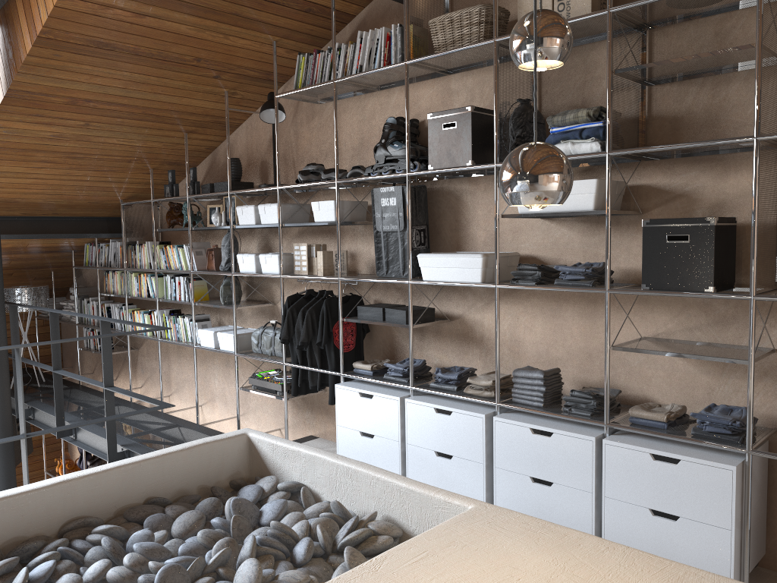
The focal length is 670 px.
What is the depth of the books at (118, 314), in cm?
641.9
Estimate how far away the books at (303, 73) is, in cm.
431.4
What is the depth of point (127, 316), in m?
6.23
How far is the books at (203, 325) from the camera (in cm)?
537.7
